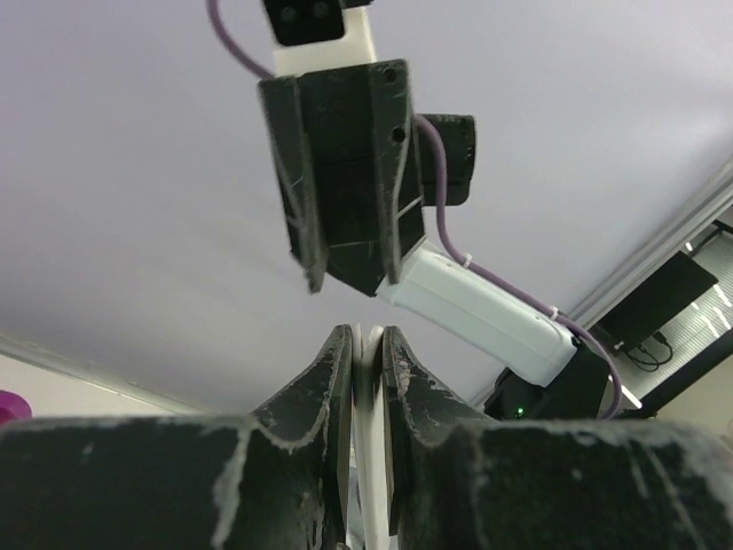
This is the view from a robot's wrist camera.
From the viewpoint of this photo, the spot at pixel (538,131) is 24.3 in away.
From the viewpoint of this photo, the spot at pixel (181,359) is 25.7 in away.
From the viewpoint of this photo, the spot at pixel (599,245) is 29.8 in away.
